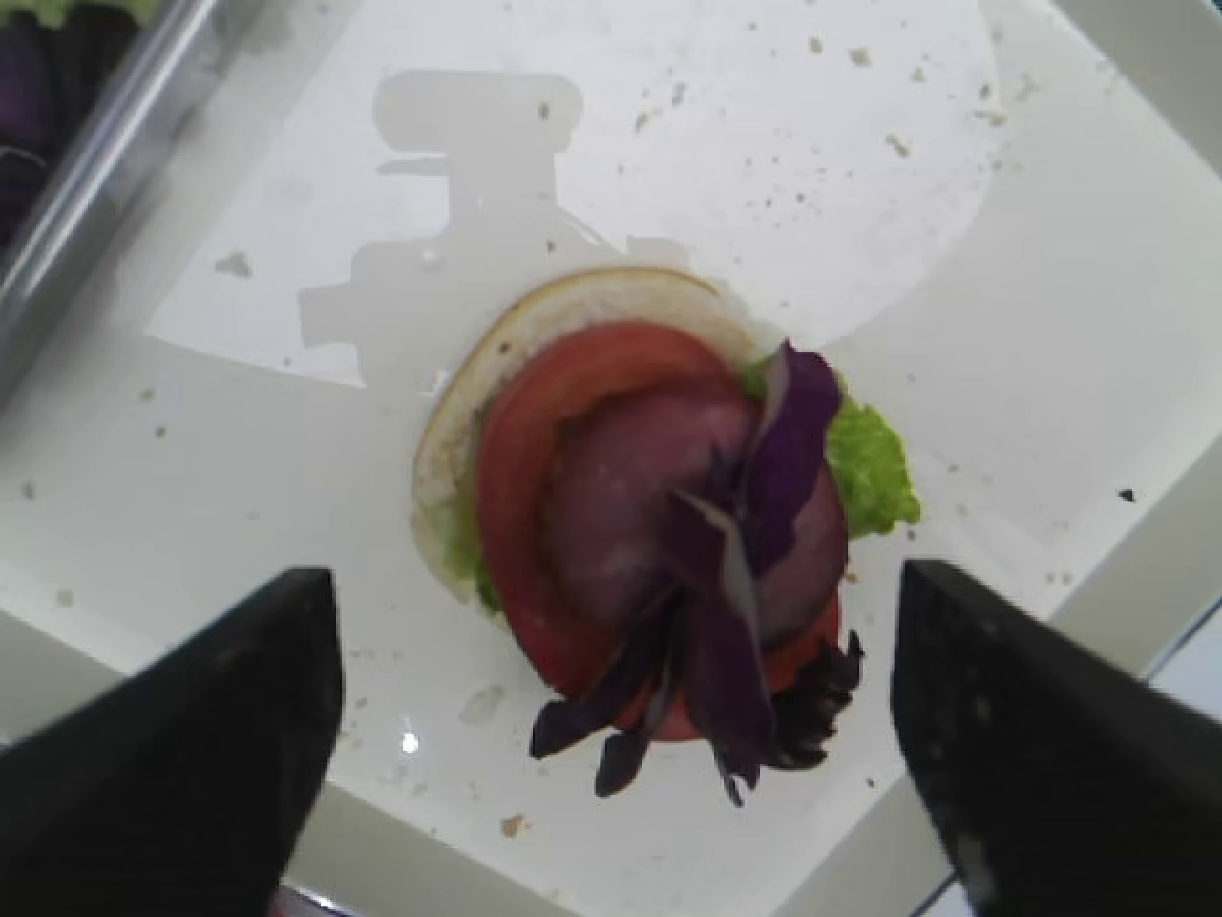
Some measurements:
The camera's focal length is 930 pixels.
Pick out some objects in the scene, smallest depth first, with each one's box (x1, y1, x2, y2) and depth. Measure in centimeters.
metal container: [0, 0, 260, 407]; 13.4 cm
purple basil leaf: [666, 495, 775, 785]; 15.4 cm
purple basil leaf: [48, 4, 139, 147]; 15.7 cm
purple basil leaf: [0, 13, 59, 155]; 15.9 cm
purple basil leaf: [0, 149, 48, 254]; 16.1 cm
purple basil leaf: [706, 445, 739, 512]; 16.5 cm
purple basil leaf: [741, 342, 842, 577]; 16.6 cm
ham slice: [542, 384, 846, 648]; 16.8 cm
purple basil leaf: [766, 632, 863, 770]; 17.2 cm
red tomato slice: [475, 321, 838, 741]; 17.5 cm
purple basil leaf: [596, 644, 682, 797]; 18.3 cm
bread bun: [412, 267, 762, 600]; 18.7 cm
purple basil leaf: [529, 590, 676, 758]; 18.9 cm
green lettuce leaf: [426, 462, 502, 613]; 18.9 cm
green lettuce leaf: [739, 359, 922, 539]; 19.6 cm

